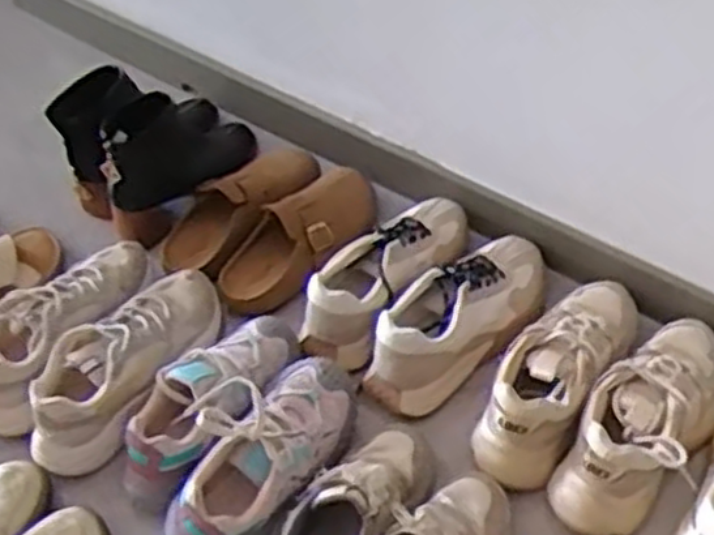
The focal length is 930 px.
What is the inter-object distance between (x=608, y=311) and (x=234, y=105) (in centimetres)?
67.9

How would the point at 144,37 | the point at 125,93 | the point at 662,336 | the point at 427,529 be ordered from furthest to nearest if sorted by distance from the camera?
the point at 144,37, the point at 125,93, the point at 662,336, the point at 427,529

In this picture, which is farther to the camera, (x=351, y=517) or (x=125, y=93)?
(x=125, y=93)

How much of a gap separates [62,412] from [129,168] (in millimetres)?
331

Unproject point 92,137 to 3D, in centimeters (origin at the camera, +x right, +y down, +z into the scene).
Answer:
(-31.7, -15.5, 111.5)

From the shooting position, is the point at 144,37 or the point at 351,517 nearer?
the point at 351,517

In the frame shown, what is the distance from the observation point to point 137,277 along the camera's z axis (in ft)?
3.592

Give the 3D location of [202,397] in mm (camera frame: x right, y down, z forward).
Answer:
(-149, 125, 898)

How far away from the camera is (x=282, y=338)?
3.257 feet

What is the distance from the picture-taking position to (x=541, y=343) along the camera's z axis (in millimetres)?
894

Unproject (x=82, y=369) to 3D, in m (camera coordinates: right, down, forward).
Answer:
(-0.279, 0.104, 0.950)

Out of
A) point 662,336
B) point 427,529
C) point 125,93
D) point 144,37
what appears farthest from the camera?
point 144,37

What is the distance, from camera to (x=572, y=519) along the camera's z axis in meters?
0.851

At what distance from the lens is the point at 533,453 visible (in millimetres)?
873

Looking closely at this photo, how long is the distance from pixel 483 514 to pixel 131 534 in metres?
0.340

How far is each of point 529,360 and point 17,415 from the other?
0.536m

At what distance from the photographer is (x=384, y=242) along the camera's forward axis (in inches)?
39.82

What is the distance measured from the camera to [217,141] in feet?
3.988

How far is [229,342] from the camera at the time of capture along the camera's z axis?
984mm

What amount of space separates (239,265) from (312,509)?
0.353 metres

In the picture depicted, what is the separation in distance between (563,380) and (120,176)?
0.575 m

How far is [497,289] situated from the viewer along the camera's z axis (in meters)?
0.990

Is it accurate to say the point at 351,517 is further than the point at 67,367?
No
